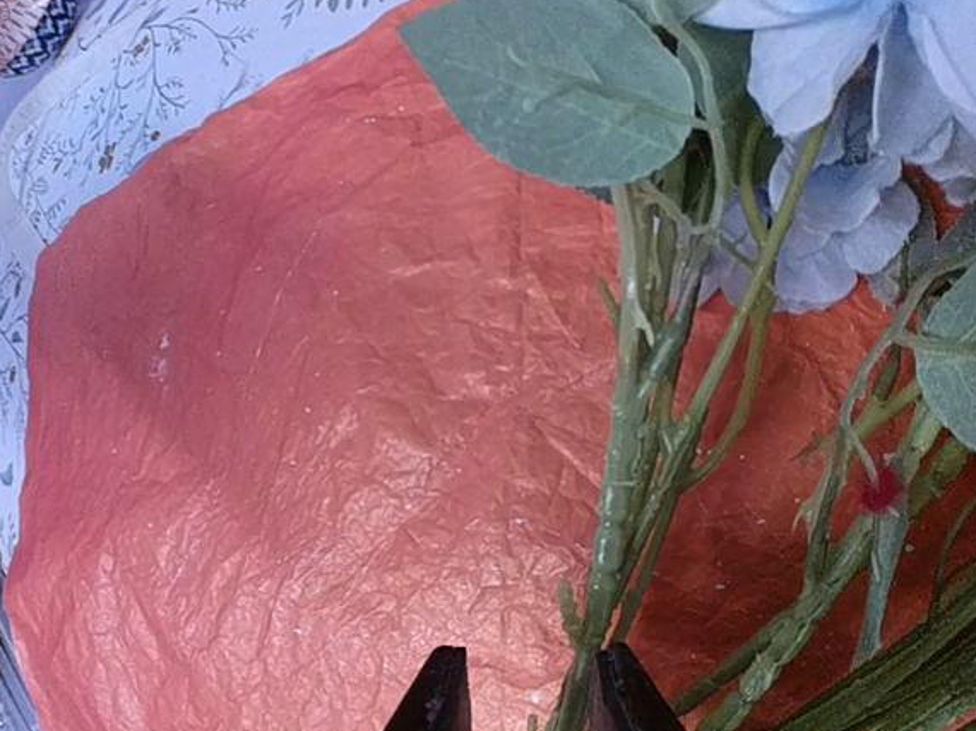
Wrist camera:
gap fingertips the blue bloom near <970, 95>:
110 millimetres
